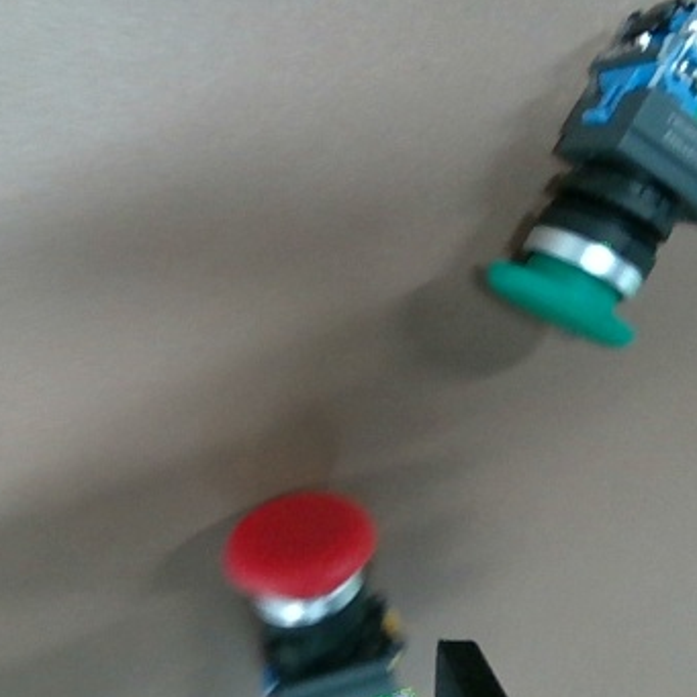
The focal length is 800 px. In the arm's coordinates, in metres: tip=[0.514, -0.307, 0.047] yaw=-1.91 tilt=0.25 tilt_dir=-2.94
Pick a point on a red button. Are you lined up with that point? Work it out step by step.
Red button: pixel (315, 624)
Spot straight below the gripper: (189, 525)
Error right in the picture: about 0.030 m
Error up in the picture: about -0.016 m
Picture right, in the arm's axes = (cos(yaw), sin(yaw)) = (cos(-1.91), sin(-1.91)) = (-0.333, -0.943)
Picture up, in the arm's axes = (-sin(yaw), cos(yaw)) = (0.943, -0.333)
Move = error right * picture right + error up * picture up = 0.030 * (-0.333, -0.943) + (-0.016) * (0.943, -0.333) = (-0.025, -0.023) m
Goal = tip + move = (0.514, -0.307) + (-0.025, -0.023) = (0.489, -0.330) m
Distance to move = sqrt((-0.025)^2 + (-0.023)^2) = 0.034 m
Lined up (within 0.02 m)? 0.034 >= 0.02, so no
